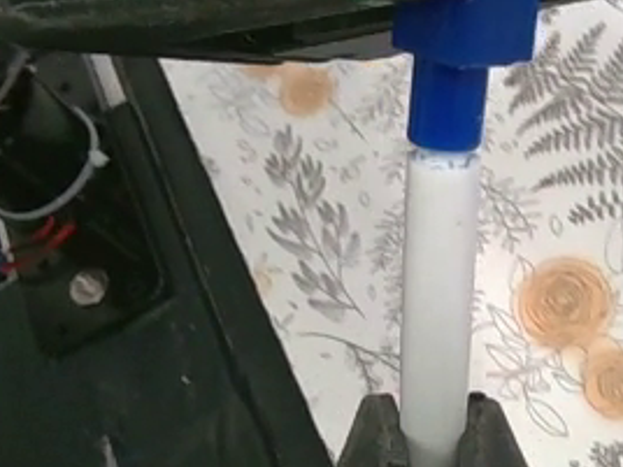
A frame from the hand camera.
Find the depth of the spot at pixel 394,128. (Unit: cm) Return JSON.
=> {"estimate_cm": 43.1}
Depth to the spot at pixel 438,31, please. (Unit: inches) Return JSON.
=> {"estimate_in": 3.9}
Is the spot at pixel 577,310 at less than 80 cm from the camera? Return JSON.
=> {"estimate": true}
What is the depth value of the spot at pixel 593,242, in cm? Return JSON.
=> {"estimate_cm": 36.7}
